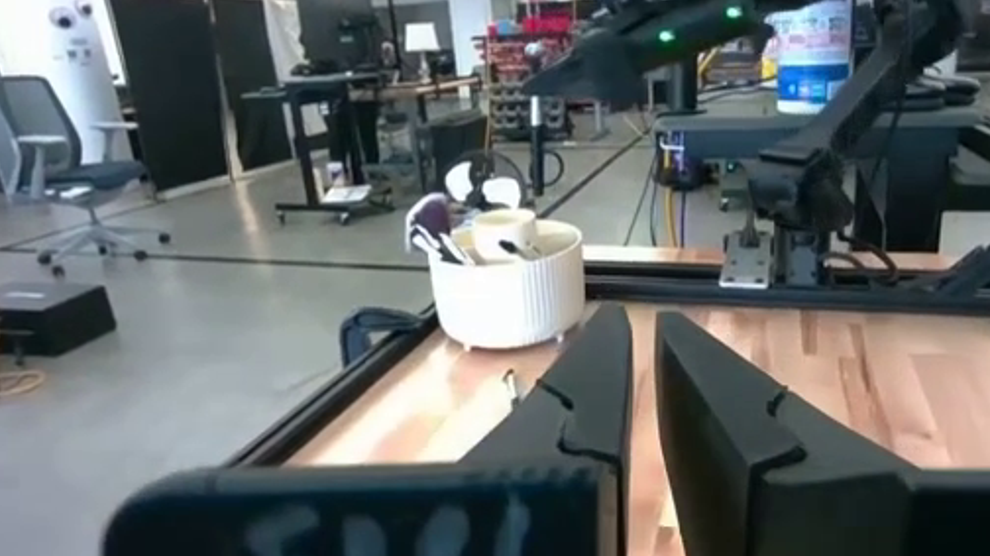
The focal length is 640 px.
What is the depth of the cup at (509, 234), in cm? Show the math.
Actual size ~ 5.6 cm
Edge pixels: (474, 238), (535, 232)
Size in pixels = sqrt((535 - 474)**2 + (238 - 232)**2) = 61 px
Depth = focal length * actual size / size in pixels = 640 * 5.6 / 61 = 58.8 cm
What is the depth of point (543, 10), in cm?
502.3
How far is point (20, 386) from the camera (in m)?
2.38
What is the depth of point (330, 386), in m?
0.53
